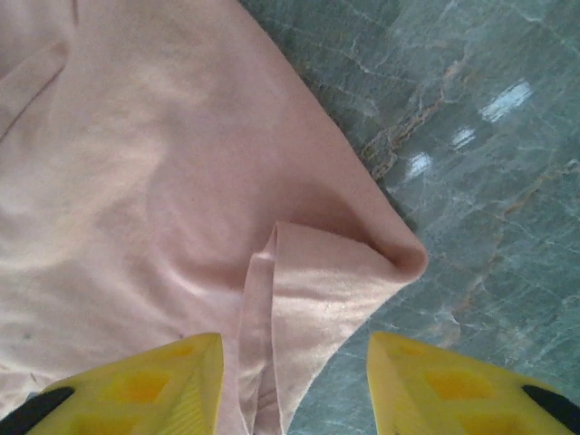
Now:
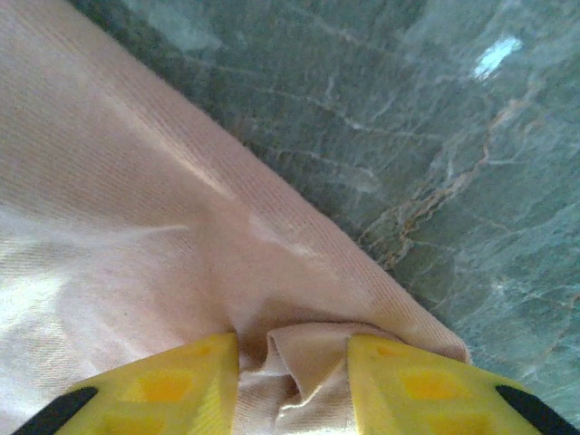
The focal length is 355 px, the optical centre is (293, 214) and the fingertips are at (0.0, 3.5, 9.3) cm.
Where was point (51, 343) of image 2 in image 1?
[137, 221]
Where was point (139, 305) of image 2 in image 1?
[203, 193]
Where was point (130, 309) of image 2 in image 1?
[196, 196]
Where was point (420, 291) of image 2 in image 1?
[401, 198]
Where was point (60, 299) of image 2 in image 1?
[153, 181]
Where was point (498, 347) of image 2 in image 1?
[455, 255]
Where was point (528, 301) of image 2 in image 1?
[474, 212]
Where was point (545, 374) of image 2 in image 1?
[489, 284]
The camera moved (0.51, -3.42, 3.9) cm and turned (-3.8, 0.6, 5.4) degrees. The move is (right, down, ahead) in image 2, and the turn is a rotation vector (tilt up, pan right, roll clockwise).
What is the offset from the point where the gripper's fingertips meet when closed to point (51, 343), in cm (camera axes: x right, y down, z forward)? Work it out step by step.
Match in image 1: (137, 221)
Lens distortion: small
Without the rotation = (137, 221) rotated by (3.8, -0.6, -5.4) degrees = (133, 212)
Shift in y = 212 − 343 = -131 px
Pixels from centre = 212 − 214 = -2 px
Depth = (focal length × move down − pixels from centre × move ahead) ÷ shift = (355 × (-3.42) − (-2) × 3.9) ÷ (-131) = (-1214.1 − (-7.8)) ÷ (-131) = -1206.3 ÷ (-131) = 9.2 cm
Right of the camera = (x − centre x) × depth ÷ focal length = (51 − 293) × 9.2 ÷ 355 = -6.3 cm
Down from the camera = (y − centre y) × depth ÷ focal length = (343 − 214) × 9.2 ÷ 355 = 3.3 cm
Offset = (right, down, depth) − fingertips = (-6.3, 3.3, 9.2) − (0.0, 3.5, 9.3) = (-6.3, -0.2, -0.1) cm
Would the fingertips close on that exact spot? no
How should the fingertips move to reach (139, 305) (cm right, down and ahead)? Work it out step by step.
Match in image 1: (203, 193)
Lens distortion: small
Without the rotation = (203, 193) rotated by (3.8, -0.6, -5.4) degrees = (196, 178)
Shift in y = 178 − 305 = -127 px
Pixels from centre = 178 − 214 = -36 px
Depth = (focal length × move down − pixels from centre × move ahead) ÷ shift = (355 × (-3.42) − (-36) × 3.9) ÷ (-127) = (-1214.1 − (-140.4)) ÷ (-127) = -1073.7 ÷ (-127) = 8.5 cm
Right of the camera = (x − centre x) × depth ÷ focal length = (139 − 293) × 8.5 ÷ 355 = -3.7 cm
Down from the camera = (y − centre y) × depth ÷ focal length = (305 − 214) × 8.5 ÷ 355 = 2.2 cm
Offset = (right, down, depth) − fingertips = (-3.7, 2.2, 8.5) − (0.0, 3.5, 9.3) = (-3.7, -1.3, -0.8) cm
Would the fingertips close on that exact spot? maybe
